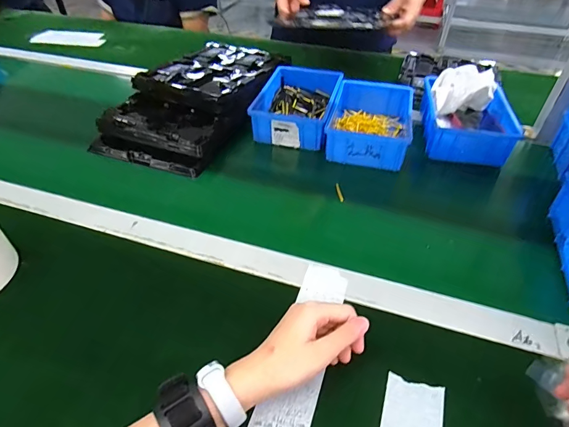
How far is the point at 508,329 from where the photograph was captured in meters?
0.397

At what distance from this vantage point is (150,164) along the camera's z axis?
0.625m

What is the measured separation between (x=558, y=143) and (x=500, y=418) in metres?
0.498

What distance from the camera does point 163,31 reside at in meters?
1.086

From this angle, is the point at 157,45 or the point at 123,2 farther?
the point at 123,2

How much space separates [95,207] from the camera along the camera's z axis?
52.9 cm

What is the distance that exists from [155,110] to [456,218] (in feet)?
1.953

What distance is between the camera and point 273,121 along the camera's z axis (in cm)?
63.3

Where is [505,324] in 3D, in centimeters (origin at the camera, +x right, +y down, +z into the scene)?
(23.8, 11.9, 40.1)

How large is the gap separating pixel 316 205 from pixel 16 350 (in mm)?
587

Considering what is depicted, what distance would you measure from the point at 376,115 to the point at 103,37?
0.834 metres

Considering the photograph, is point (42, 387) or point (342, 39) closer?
point (42, 387)

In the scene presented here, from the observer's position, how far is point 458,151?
614mm

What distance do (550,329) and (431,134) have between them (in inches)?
13.54

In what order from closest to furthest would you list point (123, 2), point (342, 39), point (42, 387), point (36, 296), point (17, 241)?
point (42, 387)
point (36, 296)
point (17, 241)
point (342, 39)
point (123, 2)

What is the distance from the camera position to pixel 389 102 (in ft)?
2.410

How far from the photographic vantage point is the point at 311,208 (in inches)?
33.08

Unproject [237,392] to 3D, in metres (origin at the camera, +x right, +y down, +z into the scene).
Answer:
(-0.038, 0.145, 0.302)

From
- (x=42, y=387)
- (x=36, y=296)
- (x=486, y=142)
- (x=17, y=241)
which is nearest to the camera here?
(x=42, y=387)

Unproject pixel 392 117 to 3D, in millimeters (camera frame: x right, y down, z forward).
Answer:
(213, -190, 735)

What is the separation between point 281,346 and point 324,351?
38 millimetres

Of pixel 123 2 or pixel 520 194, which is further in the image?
pixel 123 2

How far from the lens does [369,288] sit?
0.436m
